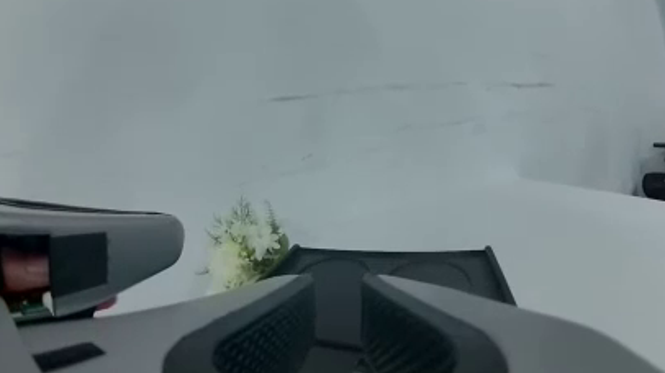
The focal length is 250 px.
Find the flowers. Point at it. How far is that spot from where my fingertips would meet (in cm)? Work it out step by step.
Where the fingertips would meet: at (318, 273), depth ≈ 10.7 cm
Flowers: at (246, 239), depth ≈ 34.2 cm
Forward = object depth - fingertip depth = 34.2 - 10.7 = 23.5 cm
Right of the fingertips ≈ -12.1 cm
Down from the fingertips ≈ 6.8 cm
Distance = √(forward² + right² + down²) = √(23.5² + (-12.1)² + 6.8²) = 27.3 cm
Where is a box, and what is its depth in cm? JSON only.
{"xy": [438, 269], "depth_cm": 22.6}
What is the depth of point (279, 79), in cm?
47.6
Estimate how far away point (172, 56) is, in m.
0.42
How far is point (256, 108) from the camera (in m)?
0.47
